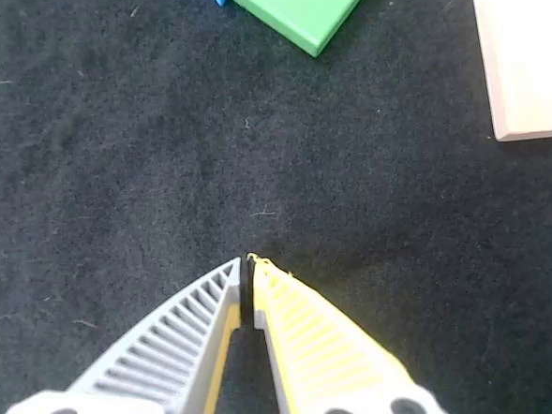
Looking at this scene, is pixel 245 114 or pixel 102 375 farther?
pixel 245 114

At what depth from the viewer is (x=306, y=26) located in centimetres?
13.0

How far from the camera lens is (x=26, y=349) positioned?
132 mm

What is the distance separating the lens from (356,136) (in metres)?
0.14

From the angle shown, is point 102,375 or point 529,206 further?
point 529,206

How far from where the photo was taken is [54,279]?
133mm

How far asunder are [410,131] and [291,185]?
0.134 feet

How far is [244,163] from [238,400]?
0.07 meters

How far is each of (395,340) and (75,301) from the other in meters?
0.10

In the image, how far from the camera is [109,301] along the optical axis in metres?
0.13

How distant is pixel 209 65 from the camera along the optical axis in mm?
138

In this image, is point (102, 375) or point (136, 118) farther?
point (136, 118)

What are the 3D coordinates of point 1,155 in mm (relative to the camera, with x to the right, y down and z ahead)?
(-90, -17, 139)

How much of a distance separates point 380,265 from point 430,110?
51 mm

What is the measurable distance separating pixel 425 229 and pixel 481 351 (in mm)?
40

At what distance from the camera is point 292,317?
3.96 inches

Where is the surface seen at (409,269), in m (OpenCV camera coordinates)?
(0.041, 0.019, 0.131)

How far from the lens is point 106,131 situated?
0.14 metres

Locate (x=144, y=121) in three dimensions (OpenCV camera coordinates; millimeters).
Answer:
(-43, -28, 138)

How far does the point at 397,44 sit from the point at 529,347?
0.10 metres

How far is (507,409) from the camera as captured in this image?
0.418 ft
